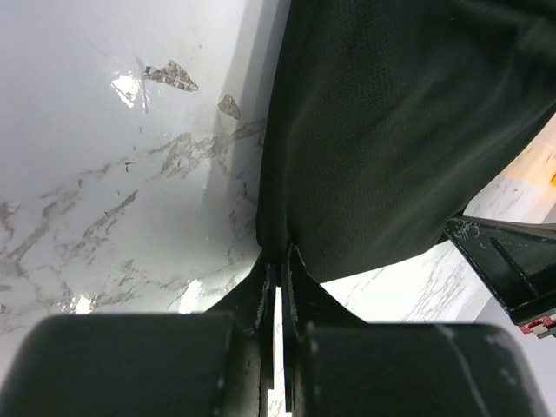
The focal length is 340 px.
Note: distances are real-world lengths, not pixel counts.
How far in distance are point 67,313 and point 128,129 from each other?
6.3cm

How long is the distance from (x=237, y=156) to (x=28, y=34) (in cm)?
6.2

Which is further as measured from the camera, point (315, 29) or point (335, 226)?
point (335, 226)

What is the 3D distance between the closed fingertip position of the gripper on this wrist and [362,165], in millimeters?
54

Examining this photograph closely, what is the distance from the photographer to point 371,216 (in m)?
0.18

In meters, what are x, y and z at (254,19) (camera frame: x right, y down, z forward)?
(-0.008, -0.054, 0.096)

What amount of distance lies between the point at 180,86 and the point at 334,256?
114mm

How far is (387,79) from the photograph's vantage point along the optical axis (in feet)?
0.44

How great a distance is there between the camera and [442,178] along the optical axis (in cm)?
20.3

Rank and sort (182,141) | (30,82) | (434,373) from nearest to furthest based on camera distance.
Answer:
1. (434,373)
2. (30,82)
3. (182,141)

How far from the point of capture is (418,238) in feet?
0.78

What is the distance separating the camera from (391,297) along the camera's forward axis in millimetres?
291

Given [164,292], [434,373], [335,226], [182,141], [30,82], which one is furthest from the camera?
[335,226]

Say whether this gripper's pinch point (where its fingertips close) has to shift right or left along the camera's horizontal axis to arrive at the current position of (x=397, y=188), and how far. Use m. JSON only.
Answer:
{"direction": "right", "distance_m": 0.062}

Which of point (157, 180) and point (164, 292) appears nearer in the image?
point (157, 180)

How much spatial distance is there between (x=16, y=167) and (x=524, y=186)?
0.48 metres

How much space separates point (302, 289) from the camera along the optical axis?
0.304 ft

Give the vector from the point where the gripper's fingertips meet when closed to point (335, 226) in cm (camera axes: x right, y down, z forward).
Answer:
(2.7, -1.1, 1.4)

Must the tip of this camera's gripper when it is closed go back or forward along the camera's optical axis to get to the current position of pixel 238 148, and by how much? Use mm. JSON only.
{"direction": "back", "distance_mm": 35}

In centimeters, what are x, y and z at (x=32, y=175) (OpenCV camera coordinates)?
(-6.0, -0.8, 8.0)

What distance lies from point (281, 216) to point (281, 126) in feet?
0.12

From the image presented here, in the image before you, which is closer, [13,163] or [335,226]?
[13,163]

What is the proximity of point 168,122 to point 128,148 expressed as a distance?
0.01 meters

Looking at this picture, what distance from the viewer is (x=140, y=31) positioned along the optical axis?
3.14 inches

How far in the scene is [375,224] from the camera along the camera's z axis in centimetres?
18.2

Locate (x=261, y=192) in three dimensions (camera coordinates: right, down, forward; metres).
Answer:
(-0.008, -0.007, 0.129)

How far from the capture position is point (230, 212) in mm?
126
